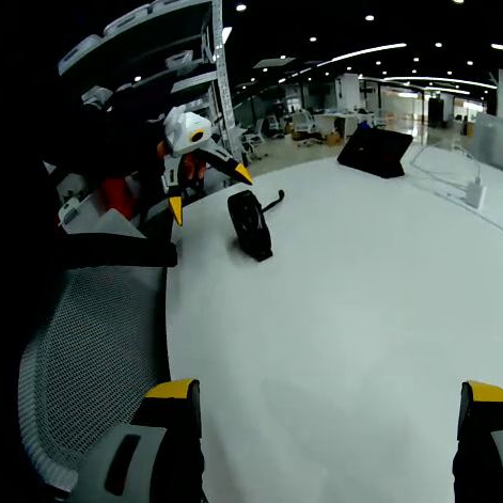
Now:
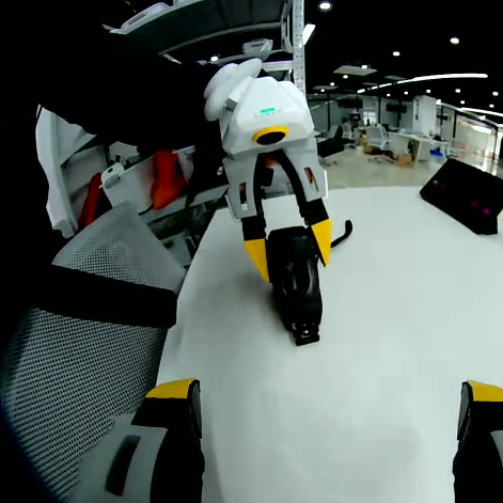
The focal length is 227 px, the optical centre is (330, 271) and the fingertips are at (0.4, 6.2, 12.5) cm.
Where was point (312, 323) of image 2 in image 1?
[265, 245]
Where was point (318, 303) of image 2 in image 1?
[267, 233]
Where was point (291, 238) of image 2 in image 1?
[242, 195]
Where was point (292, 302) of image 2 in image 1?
[250, 235]
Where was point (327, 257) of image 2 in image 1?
[265, 214]
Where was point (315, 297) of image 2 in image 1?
[264, 229]
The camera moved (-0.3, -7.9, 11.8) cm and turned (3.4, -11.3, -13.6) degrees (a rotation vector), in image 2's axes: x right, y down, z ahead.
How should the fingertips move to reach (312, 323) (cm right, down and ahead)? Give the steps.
Match in image 1: (265, 245)
Lens distortion: small
With the camera's turn undone = (265, 245) rotated by (-3.4, 11.3, 13.6) degrees = (317, 250)
Shift in y = 250 − 323 = -73 px
Pixels from centre = 250 − 271 = -21 px
Depth = (focal length × move down − pixels from centre × move ahead) / shift = (227 × (-7.9) − (-21) × 11.8) / (-73) = (-1793.3 − (-247.8)) / (-73) = -1545.5 / (-73) = 21.2 cm
Right of the camera = (x − centre x) × depth / focal length = (312 − 330) × 21.2 / 227 = -1.7 cm
Down from the camera = (y − centre y) × depth / focal length = (323 − 271) × 21.2 / 227 = 4.9 cm
From the fingertips = (right, down, depth) − fingertips = (-1.7, 4.9, 21.2) − (0.4, 6.2, 12.5) = (-2.1, -1.3, 8.7) cm
Between the fingers? no
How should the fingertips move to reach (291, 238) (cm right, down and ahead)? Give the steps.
Match in image 1: (242, 195)
Lens distortion: too large to triangulate
Depth by eye ≈ 19.7 cm
Right of the camera = (x − centre x) × depth / focal length = (291 − 330) × 19.7 / 227 = -3.4 cm
Down from the camera = (y − centre y) × depth / focal length = (238 − 271) × 19.7 / 227 = -2.9 cm
From the fingertips = (right, down, depth) − fingertips = (-3.4, -2.9, 19.7) − (0.4, 6.2, 12.5) = (-3.8, -9.1, 7.2) cm
Between the fingers? no
